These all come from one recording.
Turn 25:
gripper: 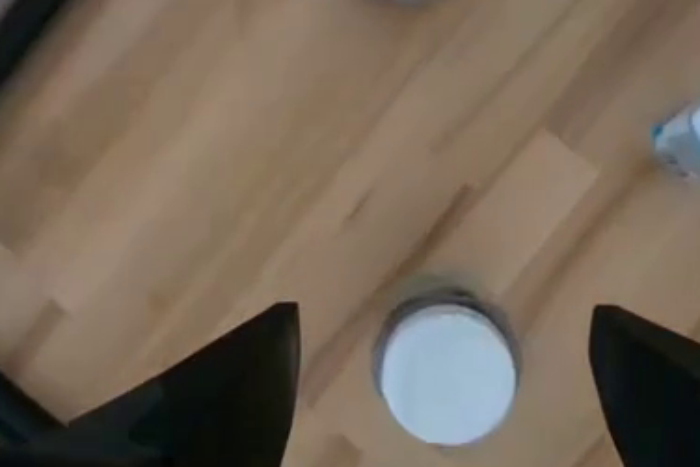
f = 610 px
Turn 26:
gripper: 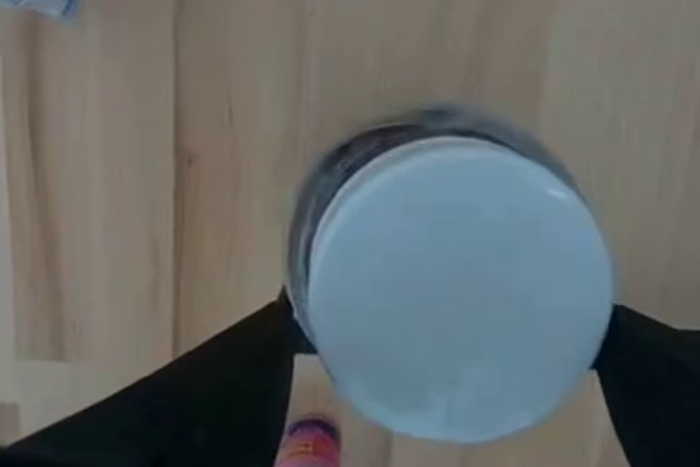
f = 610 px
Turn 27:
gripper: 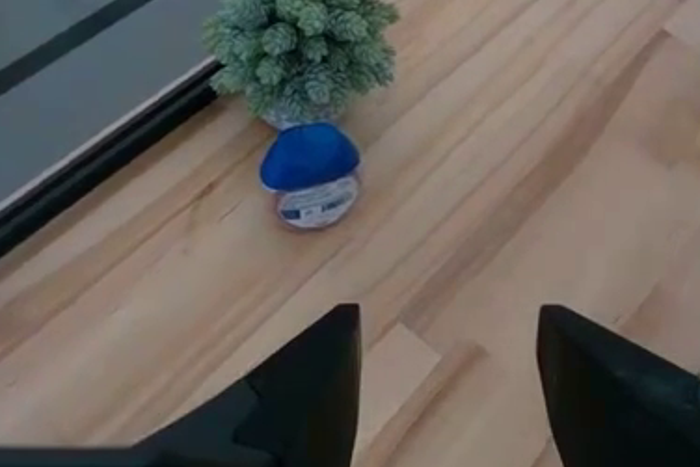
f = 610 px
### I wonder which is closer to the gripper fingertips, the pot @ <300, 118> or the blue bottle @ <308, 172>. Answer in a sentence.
Pretty sure it's the blue bottle.

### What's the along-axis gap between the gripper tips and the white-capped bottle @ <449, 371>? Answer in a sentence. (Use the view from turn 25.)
I'd say 9.6 centimetres.

